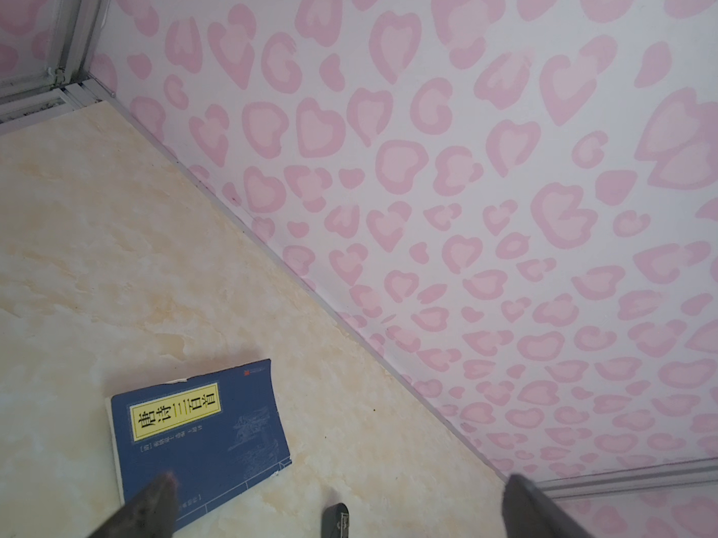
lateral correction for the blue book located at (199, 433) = Left.
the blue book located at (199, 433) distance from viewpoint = 14.4 inches.
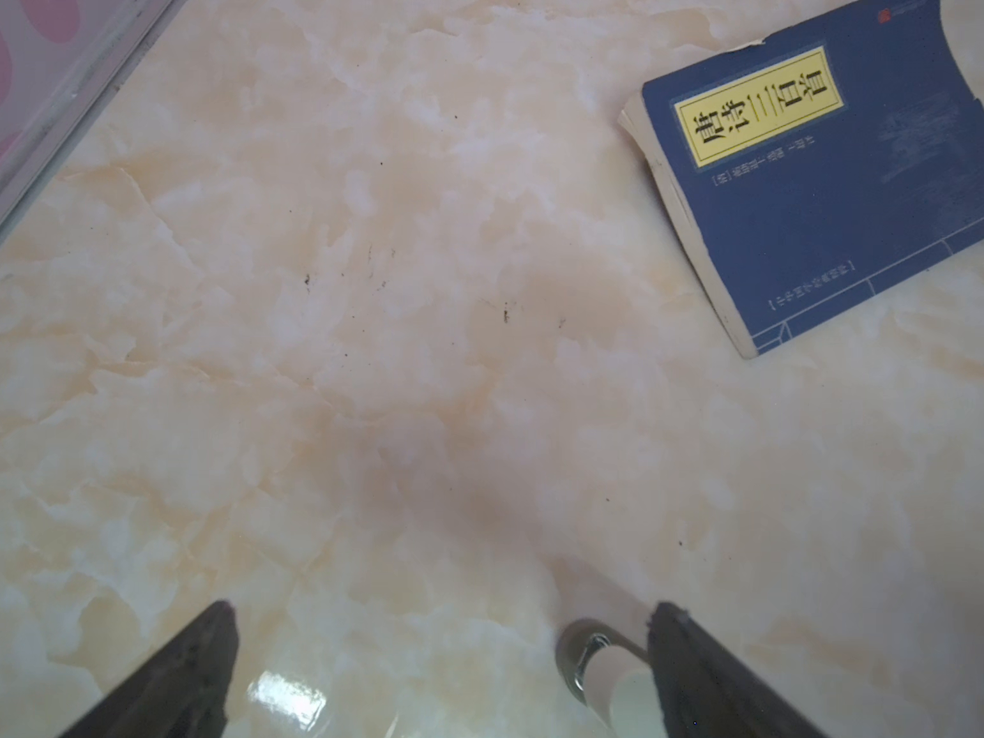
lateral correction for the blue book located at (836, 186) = Right.
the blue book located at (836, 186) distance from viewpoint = 8.2 inches.
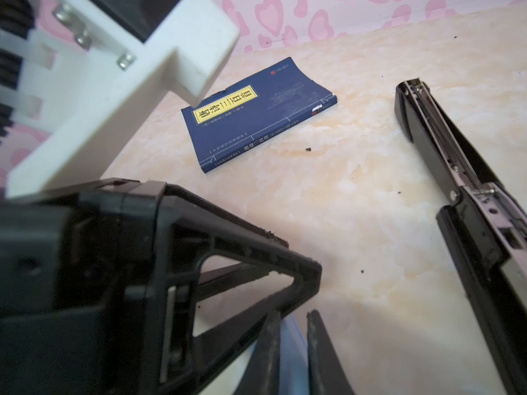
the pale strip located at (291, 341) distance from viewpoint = 4.9 inches.
